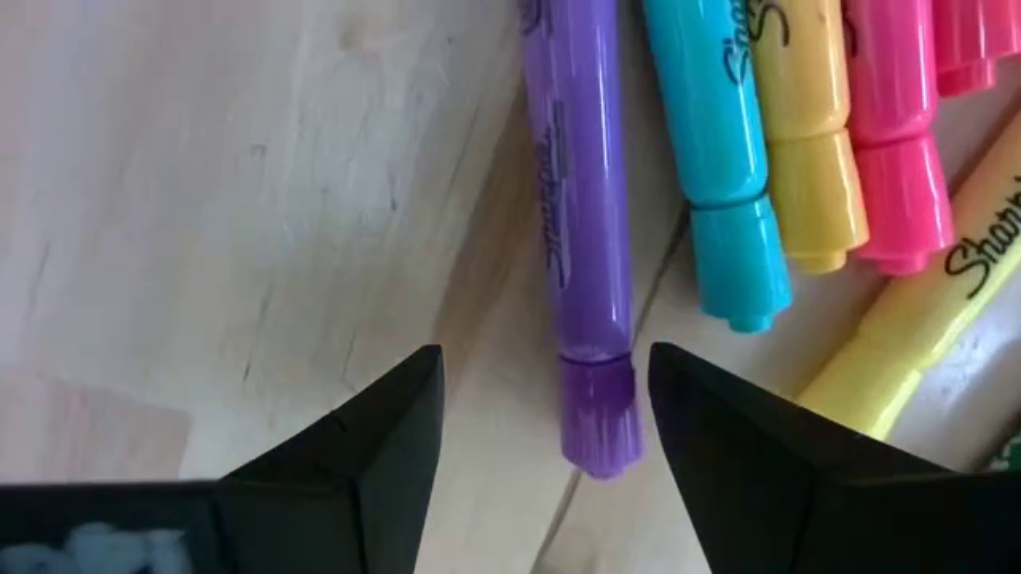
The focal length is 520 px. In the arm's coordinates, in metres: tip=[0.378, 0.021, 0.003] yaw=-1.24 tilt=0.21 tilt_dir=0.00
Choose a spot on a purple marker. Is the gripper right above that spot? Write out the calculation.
Purple marker: pixel (578, 239)
Going straight down, the gripper lands at: (556, 371)
Gap right in the picture ≈ 0.002 m
Gap up in the picture ≈ 0.028 m
Picture right, in the arm's axes = (cos(yaw), sin(yaw)) = (cos(-1.24), sin(-1.24)) = (0.325, -0.946)
Picture up, in the arm's axes = (-sin(yaw), cos(yaw)) = (0.946, 0.325)
Move = gap right * picture right + gap up * picture up = 0.002 * (0.325, -0.946) + 0.028 * (0.946, 0.325) = (0.027, 0.007) m
Target = tip + move = (0.378, 0.021) + (0.027, 0.007) = (0.405, 0.028) m
Length of the move = sqrt(0.027^2 + 0.007^2) = 0.028 m
Lined up (within 0.02 m)? 0.028 >= 0.02, so no
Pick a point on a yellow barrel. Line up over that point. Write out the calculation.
Yellow barrel: pixel (942, 303)
Going straight down, the gripper lands at: (556, 371)
Gap right in the picture ≈ 0.083 m
Gap up in the picture ≈ 0.014 m
Picture right, in the arm's axes = (cos(yaw), sin(yaw)) = (cos(-1.24), sin(-1.24)) = (0.325, -0.946)
Picture up, in the arm's axes = (-sin(yaw), cos(yaw)) = (0.946, 0.325)
Move = gap right * picture right + gap up * picture up = 0.083 * (0.325, -0.946) + 0.014 * (0.946, 0.325) = (0.040, -0.074) m
Target = tip + move = (0.378, 0.021) + (0.040, -0.074) = (0.418, -0.053) m
Length of the move = sqrt(0.040^2 + (-0.074)^2) = 0.084 m
Lined up before the move (within 0.02 m)? 0.084 >= 0.02, so no
